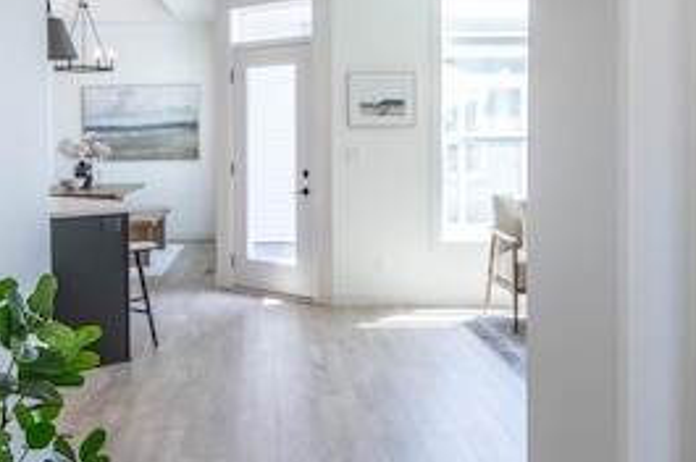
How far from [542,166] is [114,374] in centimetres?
284

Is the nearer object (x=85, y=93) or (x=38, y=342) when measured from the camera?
(x=38, y=342)

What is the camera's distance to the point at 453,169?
6.40 m

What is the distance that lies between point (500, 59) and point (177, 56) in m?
4.51

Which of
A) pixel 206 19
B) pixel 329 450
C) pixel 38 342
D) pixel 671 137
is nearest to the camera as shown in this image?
pixel 38 342

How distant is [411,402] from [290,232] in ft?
8.93

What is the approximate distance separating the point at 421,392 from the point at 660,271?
2368 millimetres

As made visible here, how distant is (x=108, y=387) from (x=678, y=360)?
3.01 m

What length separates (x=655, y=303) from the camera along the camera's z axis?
208cm

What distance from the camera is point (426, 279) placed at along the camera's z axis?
635cm

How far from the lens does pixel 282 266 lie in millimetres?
6597

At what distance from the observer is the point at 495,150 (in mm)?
6433

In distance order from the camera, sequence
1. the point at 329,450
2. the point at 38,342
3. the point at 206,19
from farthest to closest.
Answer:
the point at 206,19
the point at 329,450
the point at 38,342

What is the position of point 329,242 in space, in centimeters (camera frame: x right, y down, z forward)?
(-17, 8, 628)

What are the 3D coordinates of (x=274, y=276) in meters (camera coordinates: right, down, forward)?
(-0.64, 0.37, 6.65)

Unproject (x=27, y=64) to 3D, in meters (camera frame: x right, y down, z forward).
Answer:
(-1.00, -0.52, 2.34)

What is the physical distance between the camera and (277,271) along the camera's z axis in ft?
21.8

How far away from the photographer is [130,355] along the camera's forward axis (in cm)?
477

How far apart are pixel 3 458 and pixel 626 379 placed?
1464 millimetres

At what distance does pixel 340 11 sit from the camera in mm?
6073

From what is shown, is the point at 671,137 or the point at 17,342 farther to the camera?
the point at 671,137

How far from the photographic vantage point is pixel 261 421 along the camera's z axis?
149 inches

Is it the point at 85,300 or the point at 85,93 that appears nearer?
the point at 85,300
